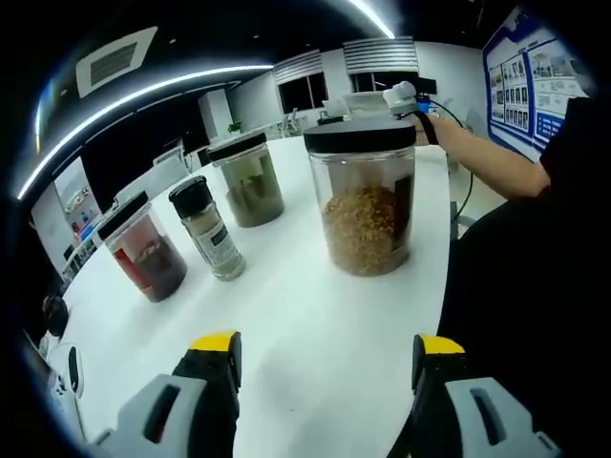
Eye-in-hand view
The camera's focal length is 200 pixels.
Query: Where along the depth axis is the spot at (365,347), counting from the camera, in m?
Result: Depth: 0.124 m.
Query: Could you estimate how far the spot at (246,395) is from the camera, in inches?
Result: Looks like 4.1 in.
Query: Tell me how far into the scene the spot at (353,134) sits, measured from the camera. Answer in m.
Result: Looks like 0.101 m.
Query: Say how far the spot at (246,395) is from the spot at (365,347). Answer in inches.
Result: Best guess: 3.6 in.
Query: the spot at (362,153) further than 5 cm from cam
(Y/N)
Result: Y.
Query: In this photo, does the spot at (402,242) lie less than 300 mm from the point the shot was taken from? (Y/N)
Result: Y.
